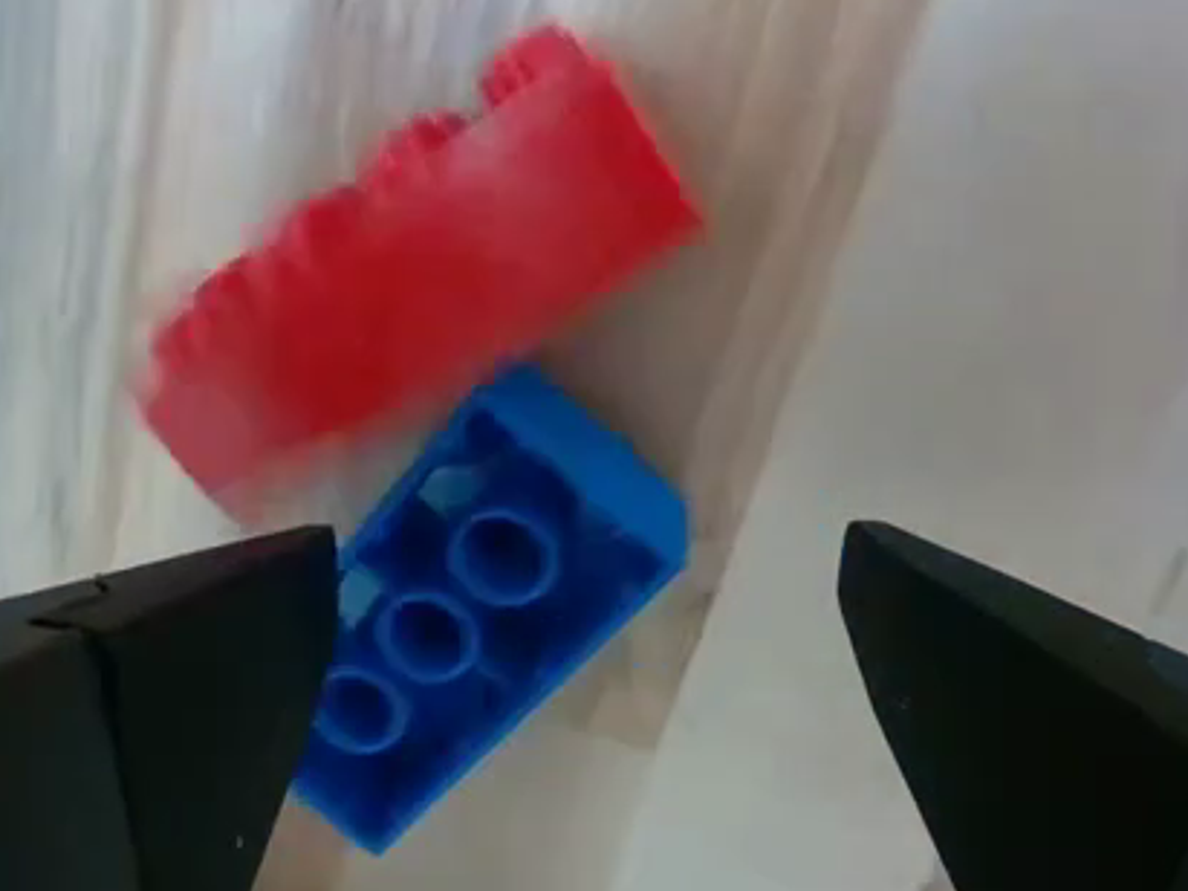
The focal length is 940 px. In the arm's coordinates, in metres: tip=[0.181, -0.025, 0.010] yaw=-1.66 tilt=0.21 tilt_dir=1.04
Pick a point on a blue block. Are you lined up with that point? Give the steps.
Blue block: pixel (481, 603)
Spot straight below the gripper: (597, 541)
Gap right in the picture ≈ -0.014 m
Gap up in the picture ≈ -0.009 m
Picture right, in the arm's axes = (cos(yaw), sin(yaw)) = (cos(-1.66), sin(-1.66)) = (-0.089, -0.996)
Picture up, in the arm's axes = (-sin(yaw), cos(yaw)) = (0.996, -0.089)
Move = gap right * picture right + gap up * picture up = -0.014 * (-0.089, -0.996) + (-0.009) * (0.996, -0.089) = (-0.008, 0.015) m
New position = tip + move = (0.181, -0.025) + (-0.008, 0.015) = (0.173, -0.010) m
Length of the move = sqrt((-0.008)^2 + 0.015^2) = 0.017 m
Lined up (within 0.02 m)? 0.017 < 0.02, so yes
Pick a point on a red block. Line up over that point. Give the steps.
Red block: pixel (423, 267)
Spot straight below the gripper: (597, 541)
Gap right in the picture ≈ -0.020 m
Gap up in the picture ≈ 0.034 m
Picture right, in the arm's axes = (cos(yaw), sin(yaw)) = (cos(-1.66), sin(-1.66)) = (-0.089, -0.996)
Picture up, in the arm's axes = (-sin(yaw), cos(yaw)) = (0.996, -0.089)
Move = gap right * picture right + gap up * picture up = -0.020 * (-0.089, -0.996) + 0.034 * (0.996, -0.089) = (0.036, 0.017) m
New position = tip + move = (0.181, -0.025) + (0.036, 0.017) = (0.217, -0.008) m
Length of the move = sqrt(0.036^2 + 0.017^2) = 0.040 m
Lined up already (within 0.02 m)? 0.040 >= 0.02, so no
